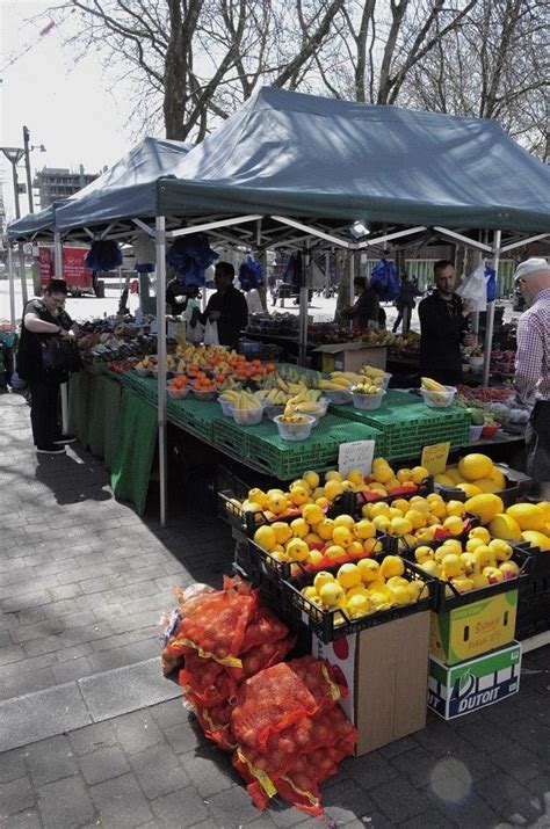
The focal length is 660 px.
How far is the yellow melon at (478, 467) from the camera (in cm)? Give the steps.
Edges: (457, 467), (493, 467)
True span ≈ 24.0 cm
Span in pixels = 493 - 457 = 36 px
Distance from the camera = focal length × true span / span in pixels = 660 × 24.0 / 36 = 440.0 cm
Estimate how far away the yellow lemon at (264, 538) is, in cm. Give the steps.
Edges: (265, 525), (265, 551)
True span ≈ 13.3 cm
Span in pixels = 551 - 525 = 26 px
Distance from the camera = focal length × true span / span in pixels = 660 × 13.3 / 26 = 337.6 cm
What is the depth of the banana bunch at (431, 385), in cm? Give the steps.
Edges: (420, 382), (445, 388)
True span ≈ 19.1 cm
Span in pixels = √((445 - 420)² + (388 - 382)²) = 26 px
Distance from the camera = focal length × true span / span in pixels = 660 × 19.1 / 26 = 484.8 cm
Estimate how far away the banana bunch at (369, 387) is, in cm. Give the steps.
Edges: (351, 387), (383, 389)
True span ≈ 24.2 cm
Span in pixels = √((383 - 351)² + (389 - 387)²) = 32 px
Distance from the camera = focal length × true span / span in pixels = 660 × 24.2 / 32 = 499.1 cm
